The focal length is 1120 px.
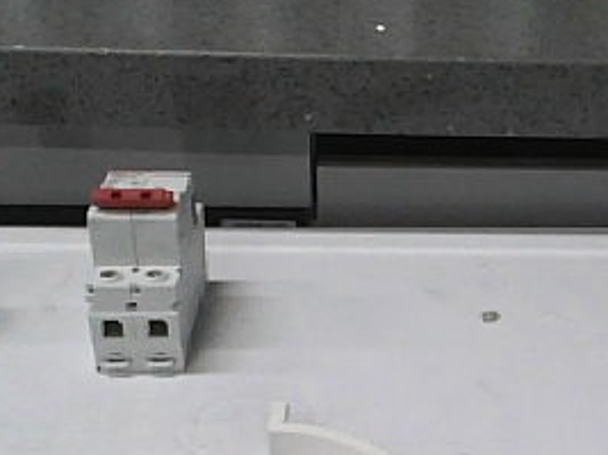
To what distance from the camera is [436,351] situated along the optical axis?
0.481m

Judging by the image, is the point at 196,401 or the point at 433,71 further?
the point at 433,71

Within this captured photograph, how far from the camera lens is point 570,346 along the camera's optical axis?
481 millimetres

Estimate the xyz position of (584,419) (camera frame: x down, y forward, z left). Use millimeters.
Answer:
(76, 433, -110)

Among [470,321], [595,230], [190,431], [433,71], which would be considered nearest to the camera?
[190,431]

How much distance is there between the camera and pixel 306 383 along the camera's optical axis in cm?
46.4

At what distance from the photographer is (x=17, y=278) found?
551mm

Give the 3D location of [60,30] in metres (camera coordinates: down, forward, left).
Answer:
(-0.097, 0.578, 0.119)

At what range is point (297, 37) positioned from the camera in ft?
1.869

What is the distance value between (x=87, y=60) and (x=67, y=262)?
9.8 cm

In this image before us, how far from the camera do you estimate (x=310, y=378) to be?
466 millimetres

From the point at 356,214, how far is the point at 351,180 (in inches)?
0.79

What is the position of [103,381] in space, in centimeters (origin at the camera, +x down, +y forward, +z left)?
(6.3, 47.1, 8.1)

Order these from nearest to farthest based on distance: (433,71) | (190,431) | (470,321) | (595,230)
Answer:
(190,431)
(470,321)
(433,71)
(595,230)

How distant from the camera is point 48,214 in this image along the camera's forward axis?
0.609 m

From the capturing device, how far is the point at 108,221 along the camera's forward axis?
1.500 ft

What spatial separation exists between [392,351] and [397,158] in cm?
14.1

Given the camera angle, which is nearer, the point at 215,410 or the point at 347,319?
the point at 215,410

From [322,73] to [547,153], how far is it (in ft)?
0.434

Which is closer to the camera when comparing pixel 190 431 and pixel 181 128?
pixel 190 431

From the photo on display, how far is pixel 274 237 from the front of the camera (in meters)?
0.583

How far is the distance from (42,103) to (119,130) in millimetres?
40

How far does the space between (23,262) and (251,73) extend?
14.4 centimetres
